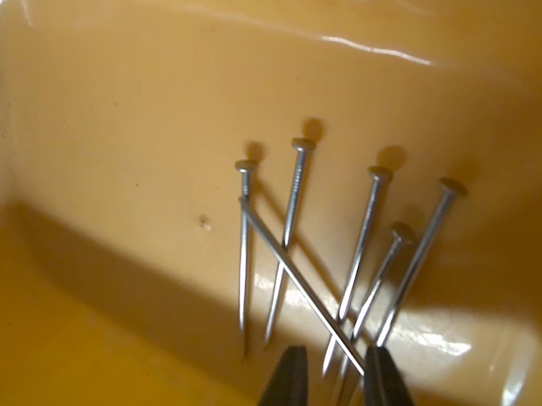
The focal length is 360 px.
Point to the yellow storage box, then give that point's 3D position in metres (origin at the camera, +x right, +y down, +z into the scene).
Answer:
(150, 5), at (-0.037, -0.059, 0.117)

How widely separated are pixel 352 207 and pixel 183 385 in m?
0.095

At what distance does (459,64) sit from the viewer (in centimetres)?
7.7

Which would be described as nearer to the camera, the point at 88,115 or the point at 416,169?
the point at 416,169

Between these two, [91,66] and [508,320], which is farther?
[91,66]

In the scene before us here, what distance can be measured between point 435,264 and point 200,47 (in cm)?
9.1

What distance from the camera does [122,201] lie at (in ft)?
0.496

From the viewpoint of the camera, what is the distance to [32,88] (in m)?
0.157

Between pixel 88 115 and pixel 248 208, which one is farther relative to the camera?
pixel 88 115

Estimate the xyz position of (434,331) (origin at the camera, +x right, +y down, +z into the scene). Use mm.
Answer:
(48, 35, 104)

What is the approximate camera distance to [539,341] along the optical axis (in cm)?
8.9

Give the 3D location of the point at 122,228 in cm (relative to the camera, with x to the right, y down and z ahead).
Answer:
(-5.6, 0.8, 15.6)

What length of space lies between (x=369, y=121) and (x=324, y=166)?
0.018 metres

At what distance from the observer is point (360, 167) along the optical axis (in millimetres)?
97

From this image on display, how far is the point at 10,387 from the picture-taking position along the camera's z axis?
0.483ft

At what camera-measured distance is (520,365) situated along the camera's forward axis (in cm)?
9.5

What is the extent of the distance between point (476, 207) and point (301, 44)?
0.061m

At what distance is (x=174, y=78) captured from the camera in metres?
0.121
